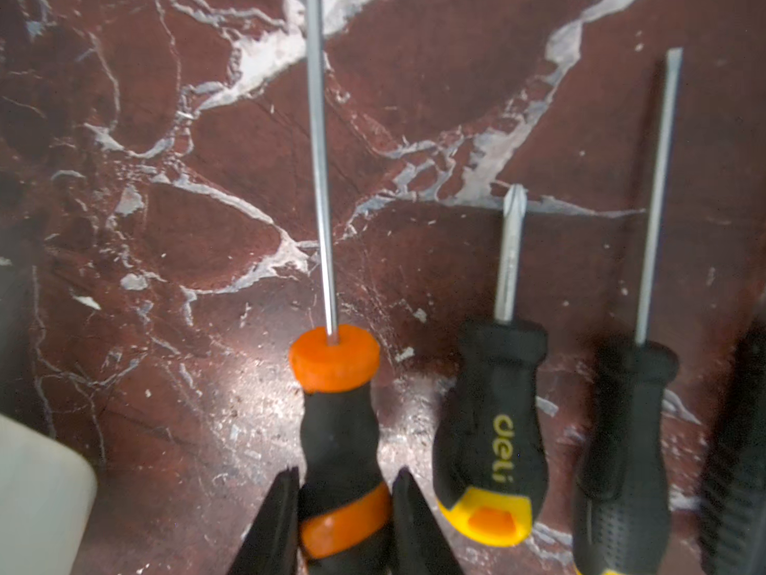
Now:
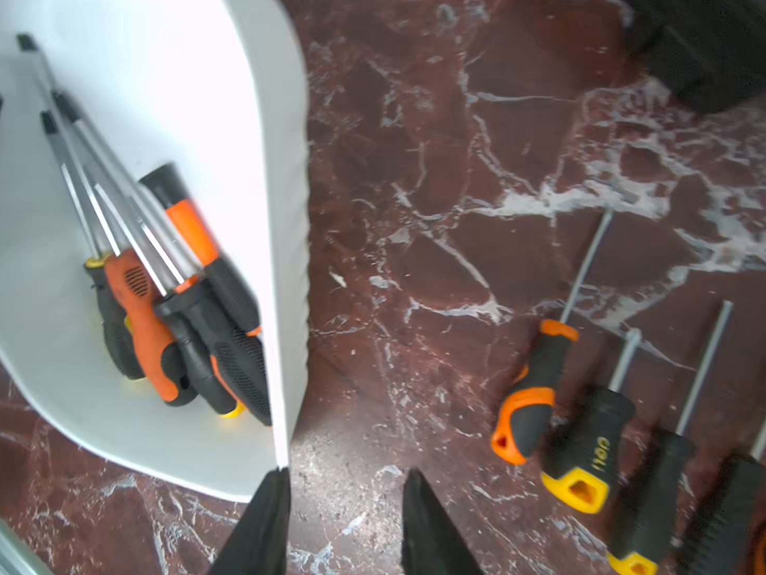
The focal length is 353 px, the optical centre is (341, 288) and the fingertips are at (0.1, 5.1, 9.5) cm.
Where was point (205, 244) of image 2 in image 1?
out of view
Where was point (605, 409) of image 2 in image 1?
[494, 362]
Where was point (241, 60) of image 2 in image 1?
out of view
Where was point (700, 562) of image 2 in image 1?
[732, 542]
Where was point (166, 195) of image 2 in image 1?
out of view
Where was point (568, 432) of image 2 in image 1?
[454, 411]
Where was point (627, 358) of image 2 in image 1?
[513, 247]
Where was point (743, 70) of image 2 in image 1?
out of view
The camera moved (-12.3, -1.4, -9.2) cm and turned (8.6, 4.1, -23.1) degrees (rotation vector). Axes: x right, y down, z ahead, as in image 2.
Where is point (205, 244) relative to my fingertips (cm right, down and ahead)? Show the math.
In image 1: out of view, so can't triangulate
Estimated depth ≈ 18.5 cm
Right of the camera = (x − centre x) × depth ÷ focal length = (205 − 341) × 18.5 ÷ 353 = -7.1 cm
Down from the camera = (y − centre y) × depth ÷ focal length = (244 − 288) × 18.5 ÷ 353 = -2.3 cm
From the fingertips = (right, down, depth) − fingertips = (-7.1, -2.3, 18.5) − (0.1, 5.1, 9.5) = (-7.2, -7.4, 9.0) cm
Between the fingers? no
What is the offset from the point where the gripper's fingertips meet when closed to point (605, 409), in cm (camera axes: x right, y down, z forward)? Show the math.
In image 1: (494, 362)
Lens distortion: small
Without the rotation = (494, 362) rotated by (-8.6, -4.1, 23.1) degrees = (420, 467)
Parallax in x = 420 − 605 = -185 px
Pixels from centre = 420 − 341 = 79 px
Depth = (focal length × move right − pixels from centre × move ahead) ÷ parallax = (353 × (-12.3) − 79 × (-9.2)) ÷ (-185) = (-4341.9 − (-726.8)) ÷ (-185) = -3615.1 ÷ (-185) = 19.5 cm
Right of the camera ≈ 14.6 cm
Down from the camera ≈ 6.3 cm
From the fingertips = (right, down, depth) − fingertips = (14.6, 6.3, 19.5) − (0.1, 5.1, 9.5) = (14.5, 1.2, 10.0) cm
Between the fingers? no
